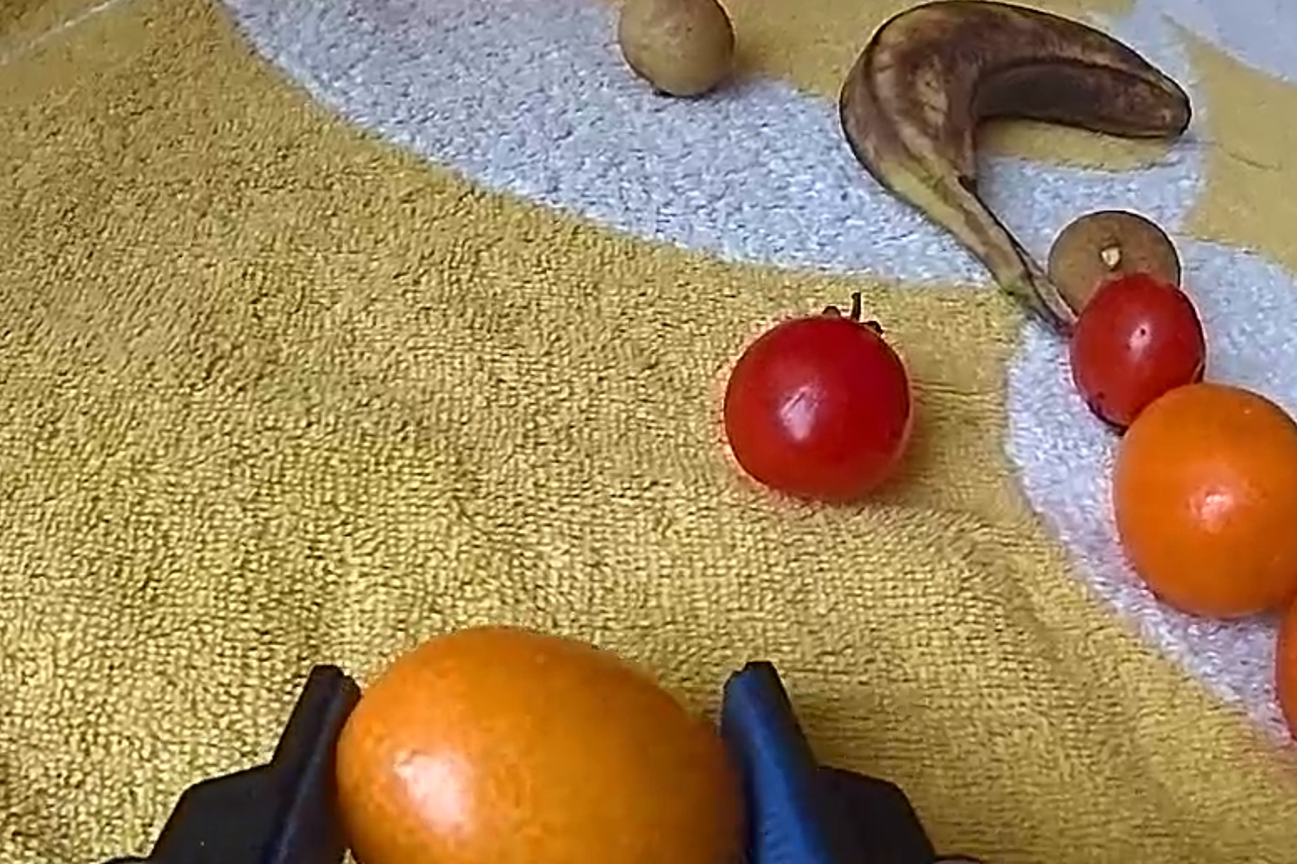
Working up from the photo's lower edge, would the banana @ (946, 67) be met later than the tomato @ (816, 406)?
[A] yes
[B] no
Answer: A
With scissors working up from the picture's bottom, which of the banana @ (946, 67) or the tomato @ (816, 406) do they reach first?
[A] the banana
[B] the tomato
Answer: B
